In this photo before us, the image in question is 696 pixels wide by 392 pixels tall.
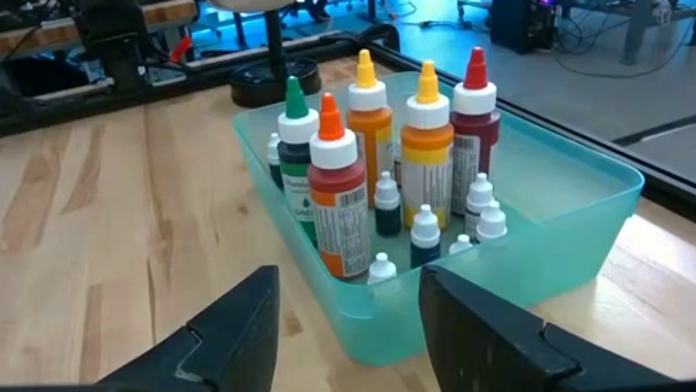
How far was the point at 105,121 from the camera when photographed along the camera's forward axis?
2.071 feet

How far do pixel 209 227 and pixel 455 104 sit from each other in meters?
0.214

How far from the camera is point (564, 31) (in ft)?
11.802

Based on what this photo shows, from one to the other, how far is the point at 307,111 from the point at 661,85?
3116 mm

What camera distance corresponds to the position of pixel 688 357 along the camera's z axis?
237 mm

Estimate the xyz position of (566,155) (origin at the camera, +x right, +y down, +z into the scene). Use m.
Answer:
(0.137, -0.025, 0.302)

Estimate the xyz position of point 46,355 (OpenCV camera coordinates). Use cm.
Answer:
(-18.8, 10.0, 27.0)

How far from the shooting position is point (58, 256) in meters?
0.360

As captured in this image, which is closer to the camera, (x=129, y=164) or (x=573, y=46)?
(x=129, y=164)

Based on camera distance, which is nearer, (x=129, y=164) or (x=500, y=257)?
(x=500, y=257)

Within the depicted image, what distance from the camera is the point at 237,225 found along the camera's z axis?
378mm

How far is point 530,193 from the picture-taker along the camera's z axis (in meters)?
0.345

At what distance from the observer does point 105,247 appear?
0.366 m

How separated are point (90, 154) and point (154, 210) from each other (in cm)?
19.6

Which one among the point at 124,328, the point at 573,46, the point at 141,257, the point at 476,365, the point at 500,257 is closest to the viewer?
the point at 476,365

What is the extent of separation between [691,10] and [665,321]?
3.811 metres

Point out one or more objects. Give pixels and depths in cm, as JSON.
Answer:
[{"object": "teal bin", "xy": [543, 266], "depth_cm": 25.6}, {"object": "food coloring bottles", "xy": [428, 152], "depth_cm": 30.8}]

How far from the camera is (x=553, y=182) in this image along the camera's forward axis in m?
0.321
